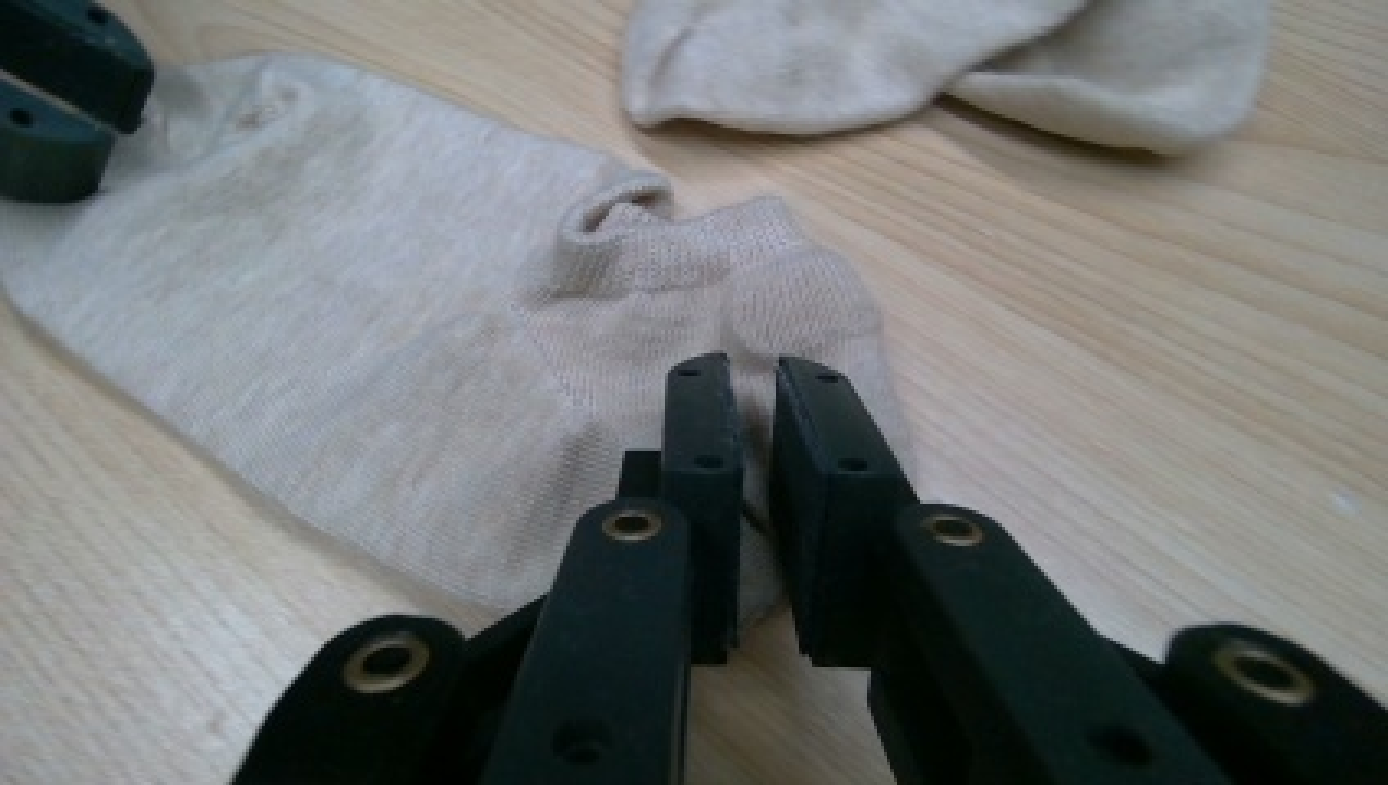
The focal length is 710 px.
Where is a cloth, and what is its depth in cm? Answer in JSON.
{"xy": [397, 296], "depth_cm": 10.8}
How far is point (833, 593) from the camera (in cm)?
7.3
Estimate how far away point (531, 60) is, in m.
0.161
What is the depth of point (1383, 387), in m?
0.124
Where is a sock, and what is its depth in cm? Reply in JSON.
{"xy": [1140, 76], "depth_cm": 14.8}
